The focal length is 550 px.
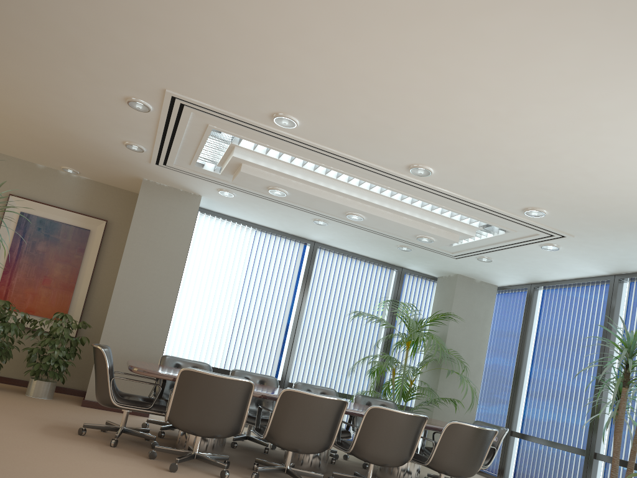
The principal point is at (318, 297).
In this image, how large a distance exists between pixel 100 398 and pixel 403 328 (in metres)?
5.58

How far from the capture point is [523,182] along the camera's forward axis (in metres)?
4.86

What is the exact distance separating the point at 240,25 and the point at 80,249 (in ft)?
17.5

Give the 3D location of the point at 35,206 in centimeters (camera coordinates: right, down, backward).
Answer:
(-393, -126, -762)

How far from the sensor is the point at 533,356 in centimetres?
829

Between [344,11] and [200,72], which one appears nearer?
[344,11]

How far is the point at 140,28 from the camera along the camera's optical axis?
12.1 feet

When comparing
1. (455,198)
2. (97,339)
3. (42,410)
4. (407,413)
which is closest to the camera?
(407,413)

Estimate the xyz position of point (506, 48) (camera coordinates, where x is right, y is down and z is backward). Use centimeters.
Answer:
(106, -141, -311)

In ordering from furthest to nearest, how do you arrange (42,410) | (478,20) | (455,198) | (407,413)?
1. (42,410)
2. (455,198)
3. (407,413)
4. (478,20)

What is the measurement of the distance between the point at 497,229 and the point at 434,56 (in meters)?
3.48

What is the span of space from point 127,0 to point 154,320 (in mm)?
4477

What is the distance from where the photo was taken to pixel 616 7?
2638 mm

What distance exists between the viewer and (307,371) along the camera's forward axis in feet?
28.7

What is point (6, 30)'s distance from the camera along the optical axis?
13.5ft

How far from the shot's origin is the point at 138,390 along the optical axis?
712cm

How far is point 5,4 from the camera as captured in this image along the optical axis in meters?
3.77

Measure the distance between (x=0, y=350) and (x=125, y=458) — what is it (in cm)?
318

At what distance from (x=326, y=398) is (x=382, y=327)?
463 centimetres

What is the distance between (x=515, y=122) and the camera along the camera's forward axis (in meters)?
3.88

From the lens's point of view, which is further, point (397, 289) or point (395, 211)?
point (397, 289)

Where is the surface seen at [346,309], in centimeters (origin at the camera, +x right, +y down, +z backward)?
(46, 19, -906)

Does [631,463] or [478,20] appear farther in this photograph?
[631,463]
